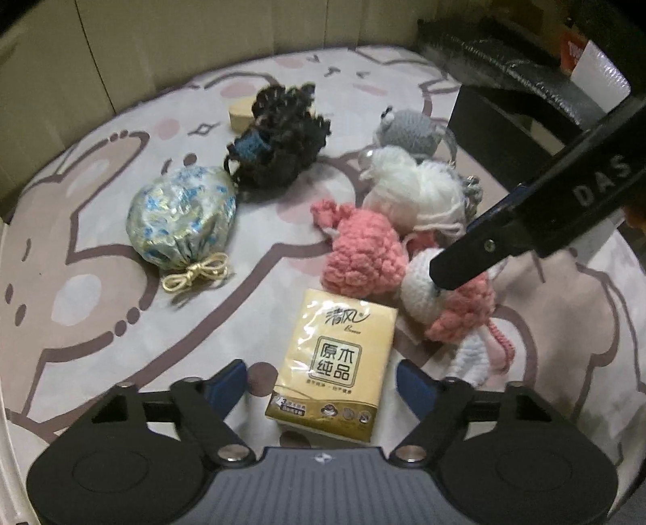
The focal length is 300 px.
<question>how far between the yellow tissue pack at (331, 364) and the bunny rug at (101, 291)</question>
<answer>around 0.188 metres</answer>
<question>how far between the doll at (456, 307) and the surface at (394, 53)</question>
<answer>around 0.517 metres</answer>
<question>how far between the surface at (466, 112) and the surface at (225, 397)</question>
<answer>around 0.327 metres</answer>
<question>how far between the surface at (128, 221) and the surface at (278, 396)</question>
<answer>around 0.170 metres</answer>
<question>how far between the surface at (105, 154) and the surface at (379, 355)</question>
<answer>around 0.372 metres</answer>
